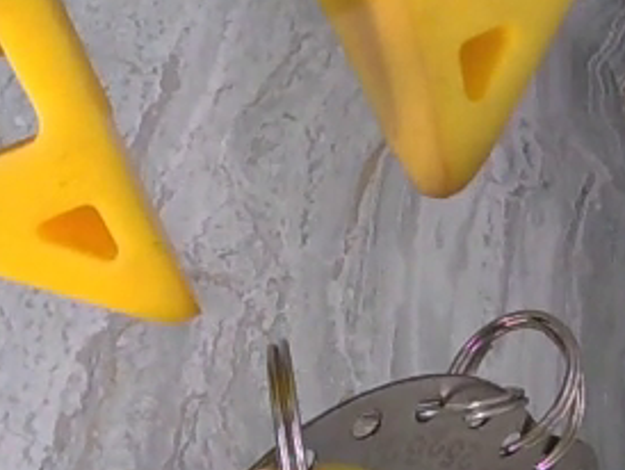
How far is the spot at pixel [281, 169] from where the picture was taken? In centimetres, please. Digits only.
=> 22.5
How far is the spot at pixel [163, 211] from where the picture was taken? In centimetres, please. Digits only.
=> 21.8
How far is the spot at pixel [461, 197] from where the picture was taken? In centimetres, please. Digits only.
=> 23.0
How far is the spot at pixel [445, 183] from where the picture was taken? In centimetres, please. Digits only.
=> 8.1
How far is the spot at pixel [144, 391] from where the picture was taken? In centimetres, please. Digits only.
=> 20.7
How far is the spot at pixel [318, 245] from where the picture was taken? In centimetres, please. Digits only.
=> 22.2
